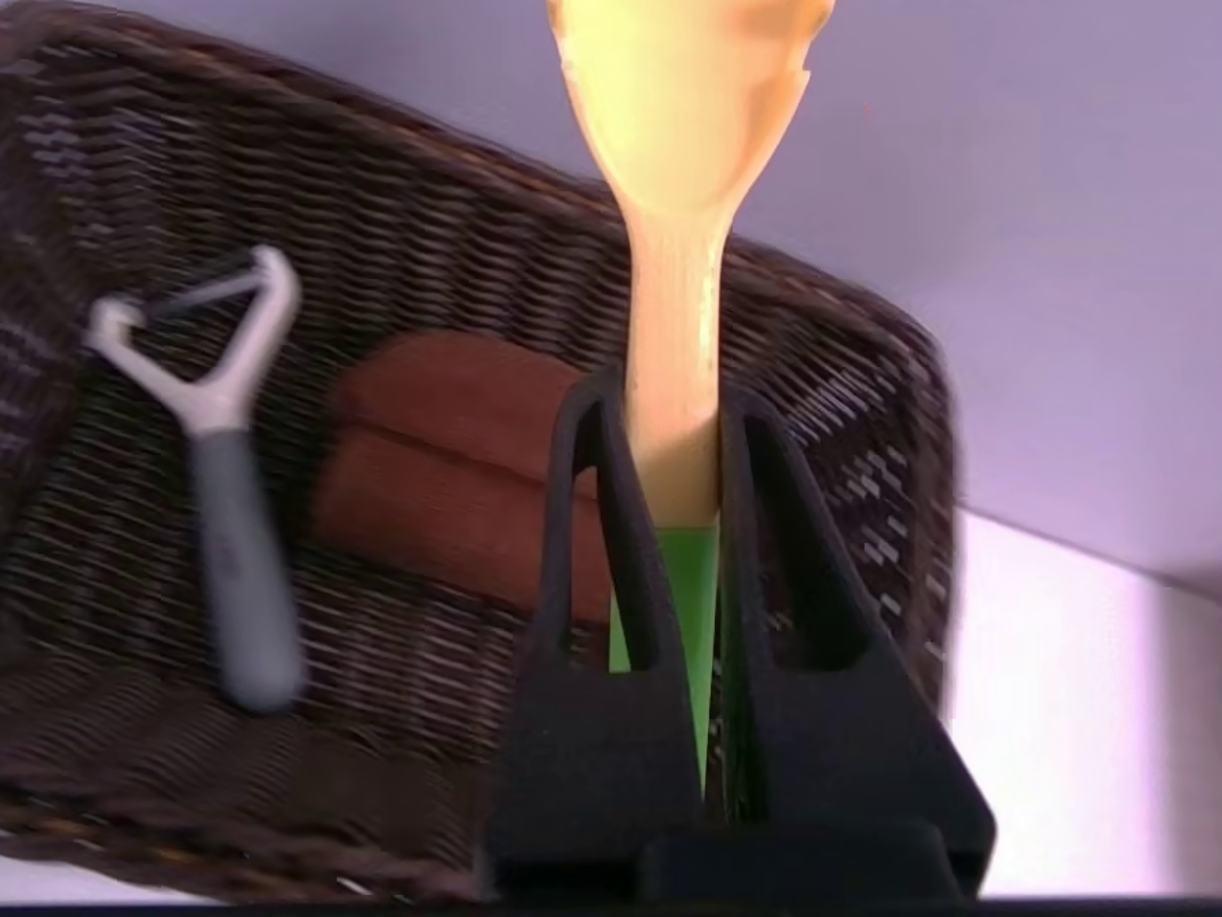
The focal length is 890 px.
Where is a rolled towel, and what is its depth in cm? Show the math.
Position in the image: (450, 462)
Edges: (420, 574), (467, 334)
Span in the image = √((467 − 420)² + (574 − 334)²) = 245 px
Actual span ≈ 7.1 cm
Depth = focal length × actual span ÷ span in the image = 890 × 7.1 ÷ 245 = 25.8 cm
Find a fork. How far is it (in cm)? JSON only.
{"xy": [685, 204], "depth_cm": 12.2}
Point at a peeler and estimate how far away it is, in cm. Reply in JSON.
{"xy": [224, 448], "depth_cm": 27.5}
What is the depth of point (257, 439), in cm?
30.7
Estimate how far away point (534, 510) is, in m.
0.25
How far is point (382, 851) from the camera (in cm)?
18.8
